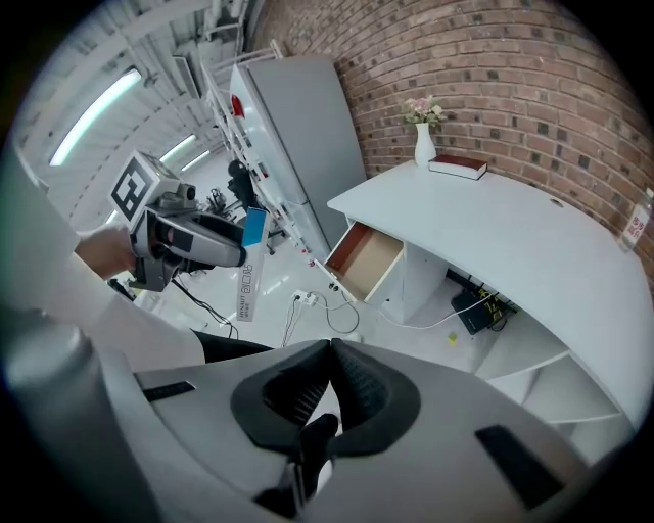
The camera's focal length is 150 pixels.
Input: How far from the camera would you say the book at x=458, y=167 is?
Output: Close to 46.7 cm.
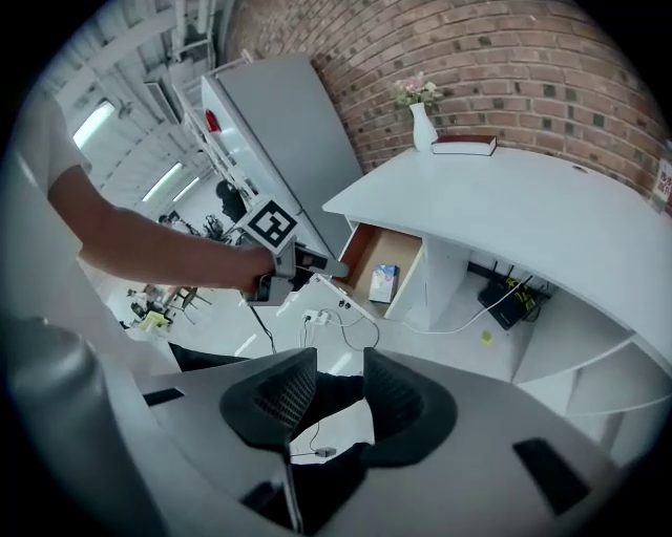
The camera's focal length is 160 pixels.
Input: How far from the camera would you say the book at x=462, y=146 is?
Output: Close to 39.9 cm.
